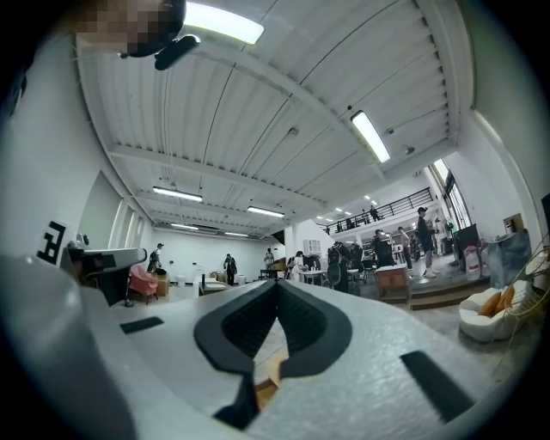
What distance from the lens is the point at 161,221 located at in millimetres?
4683

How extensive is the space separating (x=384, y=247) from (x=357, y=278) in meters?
1.32

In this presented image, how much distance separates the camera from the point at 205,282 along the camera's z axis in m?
2.13

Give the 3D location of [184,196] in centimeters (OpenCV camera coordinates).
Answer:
(-218.7, -47.4, 266.5)

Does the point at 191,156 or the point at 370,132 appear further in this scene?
the point at 191,156

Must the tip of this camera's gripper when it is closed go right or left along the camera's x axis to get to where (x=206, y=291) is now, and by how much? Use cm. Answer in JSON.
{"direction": "left", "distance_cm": 95.2}

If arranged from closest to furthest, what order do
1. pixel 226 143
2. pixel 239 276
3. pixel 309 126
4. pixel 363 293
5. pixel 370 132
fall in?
pixel 370 132, pixel 309 126, pixel 226 143, pixel 363 293, pixel 239 276

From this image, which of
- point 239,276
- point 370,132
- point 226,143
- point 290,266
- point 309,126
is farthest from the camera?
point 239,276

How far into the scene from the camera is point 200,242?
539.7 cm

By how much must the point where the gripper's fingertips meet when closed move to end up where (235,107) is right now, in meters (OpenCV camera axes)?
(-0.520, -1.449, 1.229)

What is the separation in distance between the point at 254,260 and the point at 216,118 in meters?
5.93

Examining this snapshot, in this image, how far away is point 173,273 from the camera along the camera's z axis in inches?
176.94

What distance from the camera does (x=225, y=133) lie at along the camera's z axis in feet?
5.54

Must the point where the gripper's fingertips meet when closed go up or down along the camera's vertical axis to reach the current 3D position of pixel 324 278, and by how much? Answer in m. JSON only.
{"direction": "down", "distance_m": 2.009}

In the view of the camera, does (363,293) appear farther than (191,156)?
Yes

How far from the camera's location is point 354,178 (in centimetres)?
282.2

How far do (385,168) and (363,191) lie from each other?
833mm

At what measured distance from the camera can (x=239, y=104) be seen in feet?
4.26

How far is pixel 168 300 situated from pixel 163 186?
3091mm

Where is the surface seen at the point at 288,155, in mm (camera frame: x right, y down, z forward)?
(205, -1091, 2208)

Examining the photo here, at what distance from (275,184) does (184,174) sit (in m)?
2.10

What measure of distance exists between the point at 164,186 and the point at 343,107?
4.17m

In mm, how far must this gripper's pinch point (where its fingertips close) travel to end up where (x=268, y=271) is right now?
5669

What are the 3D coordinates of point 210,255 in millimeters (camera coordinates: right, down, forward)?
(-3025, 1804, 5436)

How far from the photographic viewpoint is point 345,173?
2.66 meters

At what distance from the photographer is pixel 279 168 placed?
8.231ft

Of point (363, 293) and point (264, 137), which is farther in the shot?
point (363, 293)
